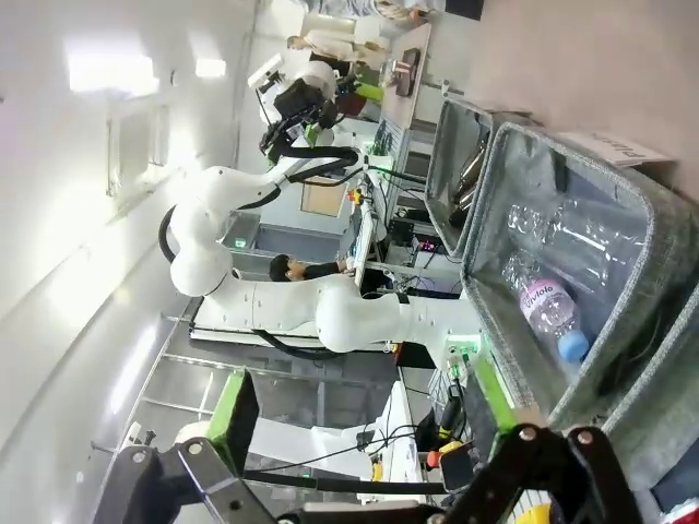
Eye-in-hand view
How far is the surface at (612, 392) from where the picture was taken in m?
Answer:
0.28 m
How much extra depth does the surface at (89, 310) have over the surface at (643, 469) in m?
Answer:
1.93 m
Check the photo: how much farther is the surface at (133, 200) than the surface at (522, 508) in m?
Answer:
2.10 m
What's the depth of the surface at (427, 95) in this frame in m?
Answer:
2.22 m
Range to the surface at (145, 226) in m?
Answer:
2.90 m
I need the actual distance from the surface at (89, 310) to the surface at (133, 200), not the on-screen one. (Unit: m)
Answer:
0.96 m
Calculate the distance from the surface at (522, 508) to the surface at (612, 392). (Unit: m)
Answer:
0.46 m
